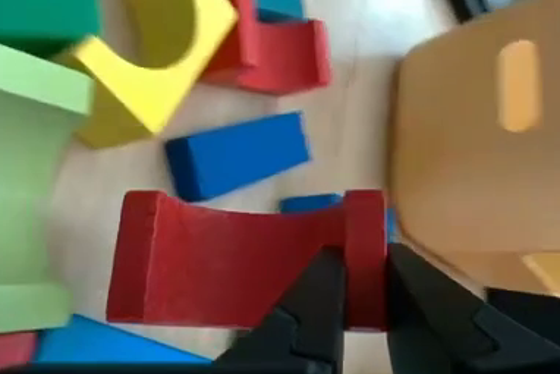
- the blue block located at (225, 157) or the yellow arch located at (182, 11) nearer to camera
Answer in a sentence.
- Of the blue block located at (225, 157) and the yellow arch located at (182, 11), the shallower in depth is the yellow arch.
- Looking at the picture, what's the actual width of the blue block located at (225, 157) in centimeters? Answer in a sentence.
- The span of the blue block located at (225, 157) from edge to edge is 2.3 cm.
- Find the depth of the red arch block located at (208, 261). I need it in centimeters. Answer in a sentence.
- Relative to the camera, the red arch block located at (208, 261) sits at a depth of 11.2 cm.
